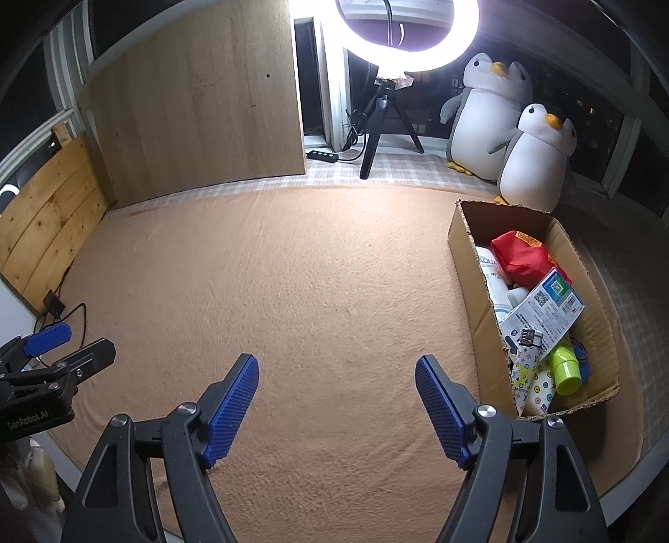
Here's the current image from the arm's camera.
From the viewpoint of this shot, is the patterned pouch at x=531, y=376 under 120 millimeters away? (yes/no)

no

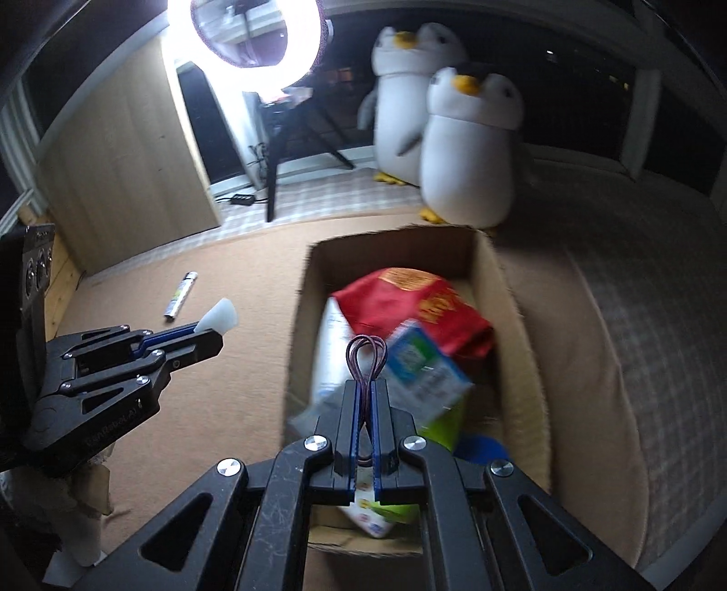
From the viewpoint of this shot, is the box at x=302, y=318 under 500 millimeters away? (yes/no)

yes

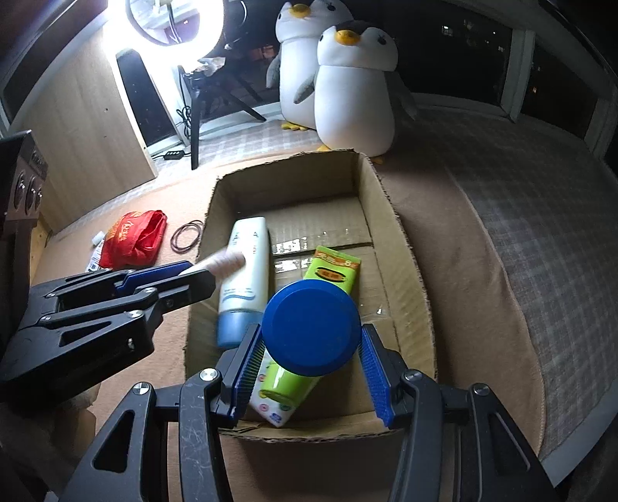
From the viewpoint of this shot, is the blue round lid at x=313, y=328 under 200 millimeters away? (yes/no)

yes

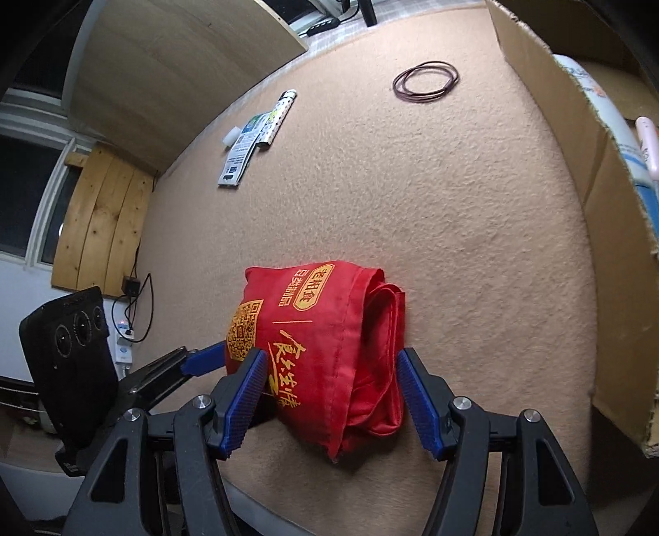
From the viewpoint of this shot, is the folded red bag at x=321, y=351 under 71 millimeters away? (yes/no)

no

